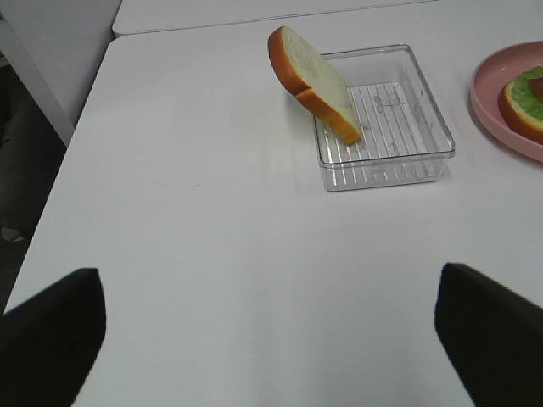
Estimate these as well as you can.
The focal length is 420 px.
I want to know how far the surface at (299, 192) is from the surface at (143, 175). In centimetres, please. 18.4
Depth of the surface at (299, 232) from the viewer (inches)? 16.5
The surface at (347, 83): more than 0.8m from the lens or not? No.
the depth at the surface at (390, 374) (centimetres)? 32.7
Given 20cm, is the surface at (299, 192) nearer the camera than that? No.
